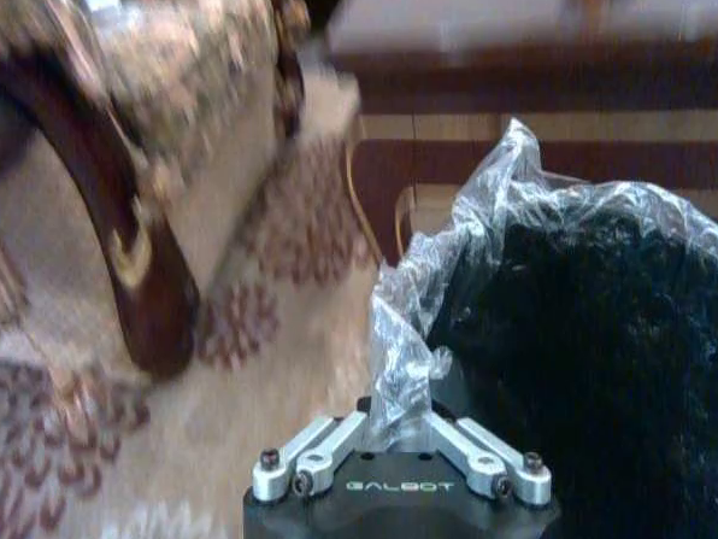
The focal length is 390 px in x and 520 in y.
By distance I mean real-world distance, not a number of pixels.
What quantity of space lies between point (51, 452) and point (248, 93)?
766mm

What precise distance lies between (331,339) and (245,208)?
458 millimetres

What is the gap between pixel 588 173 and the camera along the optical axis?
571 mm

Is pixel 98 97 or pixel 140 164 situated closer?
pixel 98 97

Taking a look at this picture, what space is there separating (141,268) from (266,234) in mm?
467

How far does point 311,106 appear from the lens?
1.639 meters

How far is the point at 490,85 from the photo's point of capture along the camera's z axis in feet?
1.718

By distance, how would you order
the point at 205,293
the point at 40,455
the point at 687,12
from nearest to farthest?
the point at 687,12, the point at 40,455, the point at 205,293

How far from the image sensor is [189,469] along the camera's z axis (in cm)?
77.1

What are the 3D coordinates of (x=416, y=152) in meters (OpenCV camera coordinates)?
(0.091, -0.140, 0.623)

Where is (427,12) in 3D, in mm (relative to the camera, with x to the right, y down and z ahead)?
(96, -272, 553)

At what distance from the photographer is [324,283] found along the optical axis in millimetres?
1044

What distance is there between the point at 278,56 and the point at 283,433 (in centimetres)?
94.1

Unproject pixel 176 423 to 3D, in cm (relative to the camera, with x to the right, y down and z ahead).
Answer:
(-39.0, 24.8, 83.7)

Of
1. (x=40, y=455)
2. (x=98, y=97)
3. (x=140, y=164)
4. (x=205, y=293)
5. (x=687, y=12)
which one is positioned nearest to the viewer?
(x=687, y=12)

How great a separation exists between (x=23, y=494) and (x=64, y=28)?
674mm

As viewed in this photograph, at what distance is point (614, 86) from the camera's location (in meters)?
0.486

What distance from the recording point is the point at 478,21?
1.698 ft

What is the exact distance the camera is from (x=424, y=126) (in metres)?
0.590

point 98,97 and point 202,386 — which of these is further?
point 202,386

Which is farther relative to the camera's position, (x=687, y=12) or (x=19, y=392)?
(x=19, y=392)

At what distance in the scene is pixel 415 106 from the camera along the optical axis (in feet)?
1.887

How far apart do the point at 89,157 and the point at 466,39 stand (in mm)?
604
